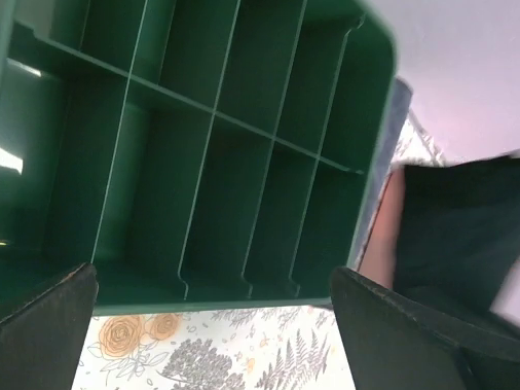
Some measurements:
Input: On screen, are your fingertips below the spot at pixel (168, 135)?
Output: Yes
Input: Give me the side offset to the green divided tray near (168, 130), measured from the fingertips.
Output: Left 3.2 cm
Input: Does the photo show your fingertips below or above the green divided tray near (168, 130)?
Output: Below
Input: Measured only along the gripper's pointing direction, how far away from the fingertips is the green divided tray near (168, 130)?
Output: About 14.0 cm
